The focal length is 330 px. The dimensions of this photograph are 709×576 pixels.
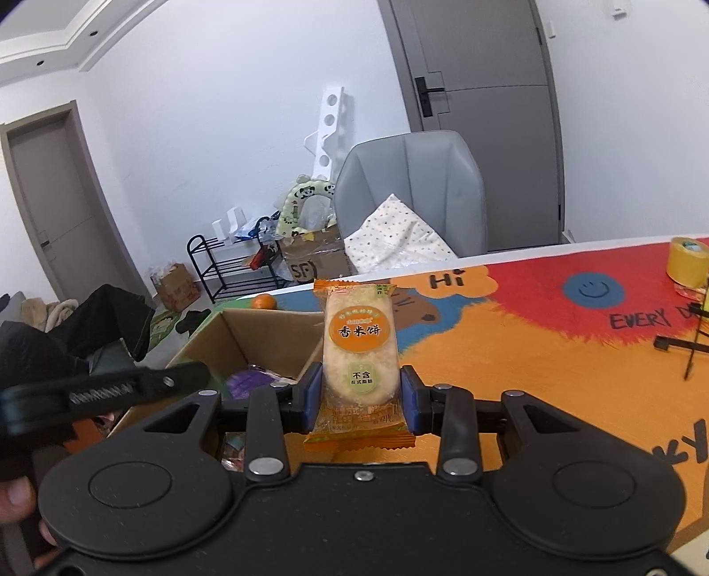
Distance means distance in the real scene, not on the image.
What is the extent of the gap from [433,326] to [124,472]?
0.386 meters

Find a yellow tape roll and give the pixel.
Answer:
(688, 262)

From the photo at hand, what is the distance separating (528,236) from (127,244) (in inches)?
122.60

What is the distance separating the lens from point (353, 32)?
4.627ft

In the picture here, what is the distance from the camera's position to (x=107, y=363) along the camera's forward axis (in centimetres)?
123.5

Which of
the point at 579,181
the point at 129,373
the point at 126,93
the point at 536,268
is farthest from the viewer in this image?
the point at 126,93

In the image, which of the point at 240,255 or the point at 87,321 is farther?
the point at 240,255

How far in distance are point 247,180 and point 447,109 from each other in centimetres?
130.1

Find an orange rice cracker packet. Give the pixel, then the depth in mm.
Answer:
[359,341], 145 mm

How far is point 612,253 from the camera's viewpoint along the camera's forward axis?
43.1cm

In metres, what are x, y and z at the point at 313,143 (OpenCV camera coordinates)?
(-0.282, -0.834, 1.715)

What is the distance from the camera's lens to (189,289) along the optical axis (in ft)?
7.926

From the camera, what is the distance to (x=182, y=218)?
2187 millimetres

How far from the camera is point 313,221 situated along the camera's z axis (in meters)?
1.761

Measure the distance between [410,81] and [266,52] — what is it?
86.0 centimetres

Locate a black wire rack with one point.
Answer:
(683,346)

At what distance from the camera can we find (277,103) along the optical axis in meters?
1.684

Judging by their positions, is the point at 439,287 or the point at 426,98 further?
the point at 426,98

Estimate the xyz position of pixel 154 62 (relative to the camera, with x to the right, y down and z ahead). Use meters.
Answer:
(-1.456, -1.603, 1.537)

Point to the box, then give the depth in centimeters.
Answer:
(266, 324), 32.9 centimeters

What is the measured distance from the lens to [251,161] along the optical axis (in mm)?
1902
